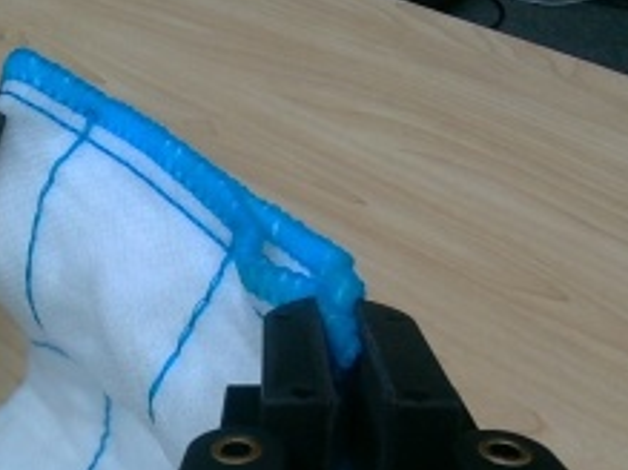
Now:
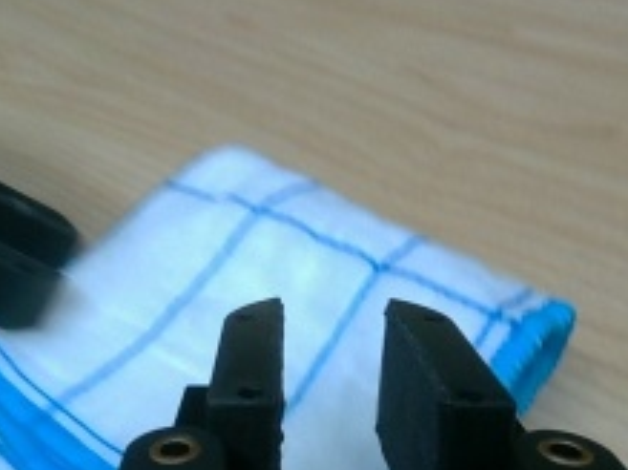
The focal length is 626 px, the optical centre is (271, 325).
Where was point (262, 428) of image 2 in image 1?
on the gripper
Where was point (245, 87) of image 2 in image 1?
hidden
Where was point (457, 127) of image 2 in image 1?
hidden
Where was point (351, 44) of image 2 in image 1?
hidden
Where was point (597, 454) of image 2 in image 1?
on the gripper
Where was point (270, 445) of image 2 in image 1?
on the gripper
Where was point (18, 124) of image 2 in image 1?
out of view
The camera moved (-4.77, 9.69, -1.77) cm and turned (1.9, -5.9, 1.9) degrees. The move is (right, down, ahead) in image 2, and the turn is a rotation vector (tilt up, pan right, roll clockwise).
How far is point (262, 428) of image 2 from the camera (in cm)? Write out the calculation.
Same point in image 1: it moves with the camera, so can't triangulate
Depth ≈ 7.7 cm
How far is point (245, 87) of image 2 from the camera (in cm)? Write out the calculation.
Same point in image 1: hidden, so can't triangulate
Depth ≈ 30.0 cm
